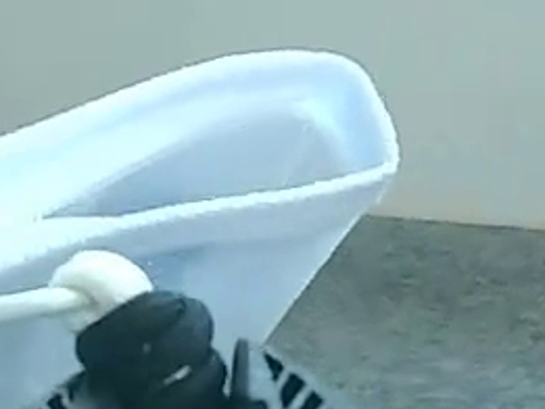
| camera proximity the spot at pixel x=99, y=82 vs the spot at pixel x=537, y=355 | the spot at pixel x=537, y=355 |
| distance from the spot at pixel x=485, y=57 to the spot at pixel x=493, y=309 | 129 mm |
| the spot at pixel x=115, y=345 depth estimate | 127 mm |
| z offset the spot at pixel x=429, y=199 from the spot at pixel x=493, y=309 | 70 mm |
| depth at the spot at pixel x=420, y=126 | 512 mm |
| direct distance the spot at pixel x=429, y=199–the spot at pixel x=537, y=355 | 131 mm |
